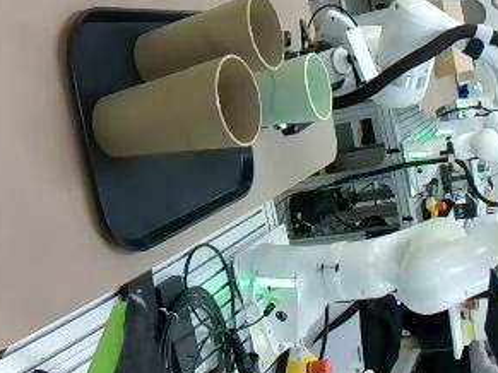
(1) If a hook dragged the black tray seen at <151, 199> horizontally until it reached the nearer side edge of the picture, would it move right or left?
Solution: Left.
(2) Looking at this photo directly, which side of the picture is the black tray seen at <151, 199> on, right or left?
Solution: Left.
